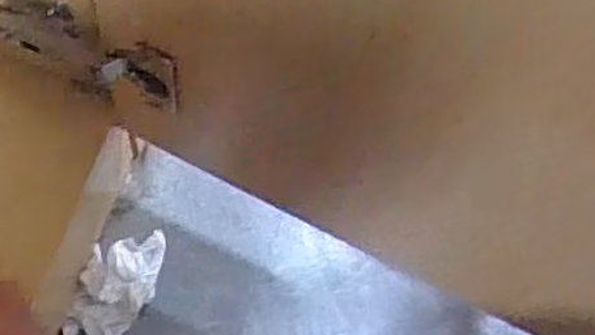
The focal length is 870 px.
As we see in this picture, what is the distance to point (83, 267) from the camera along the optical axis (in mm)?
555

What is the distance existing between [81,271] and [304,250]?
0.15 m

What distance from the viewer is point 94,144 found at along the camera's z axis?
0.49m

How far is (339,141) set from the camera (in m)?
0.80

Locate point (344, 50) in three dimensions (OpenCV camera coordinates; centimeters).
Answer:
(4.1, -10.2, 76.7)

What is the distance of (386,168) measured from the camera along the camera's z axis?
0.76 meters

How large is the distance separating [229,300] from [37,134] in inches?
6.54

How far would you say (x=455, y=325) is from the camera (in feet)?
1.88

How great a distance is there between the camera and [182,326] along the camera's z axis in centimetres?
55.8

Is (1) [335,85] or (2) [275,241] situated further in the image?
(1) [335,85]

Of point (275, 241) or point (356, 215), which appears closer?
point (275, 241)

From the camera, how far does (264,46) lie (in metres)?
0.80

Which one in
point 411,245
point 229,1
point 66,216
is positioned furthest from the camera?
point 229,1

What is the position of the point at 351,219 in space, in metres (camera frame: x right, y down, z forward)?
(0.048, 0.046, 0.783)

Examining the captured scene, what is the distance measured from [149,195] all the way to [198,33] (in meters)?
0.28

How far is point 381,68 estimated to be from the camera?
748mm

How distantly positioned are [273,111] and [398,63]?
0.13m

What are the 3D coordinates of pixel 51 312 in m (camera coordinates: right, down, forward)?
(-0.154, 0.091, 0.538)

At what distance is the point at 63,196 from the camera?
479mm

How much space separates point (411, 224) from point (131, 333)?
0.912ft

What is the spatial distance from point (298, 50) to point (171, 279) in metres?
0.30

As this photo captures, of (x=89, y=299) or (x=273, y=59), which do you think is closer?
(x=89, y=299)

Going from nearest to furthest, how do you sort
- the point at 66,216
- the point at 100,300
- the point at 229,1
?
the point at 66,216 → the point at 100,300 → the point at 229,1
